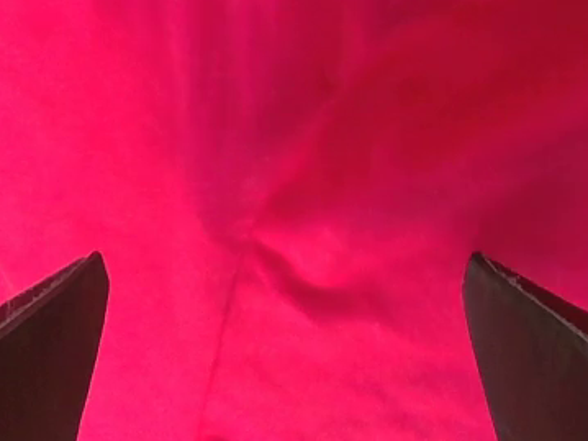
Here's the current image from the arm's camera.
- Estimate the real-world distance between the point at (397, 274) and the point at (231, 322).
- 56 mm
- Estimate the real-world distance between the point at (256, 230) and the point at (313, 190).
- 23 mm
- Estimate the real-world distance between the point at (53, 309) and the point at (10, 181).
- 97 mm
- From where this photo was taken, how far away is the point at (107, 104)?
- 173 mm
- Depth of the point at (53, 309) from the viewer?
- 117 mm
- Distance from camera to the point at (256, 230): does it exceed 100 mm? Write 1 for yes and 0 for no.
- 1
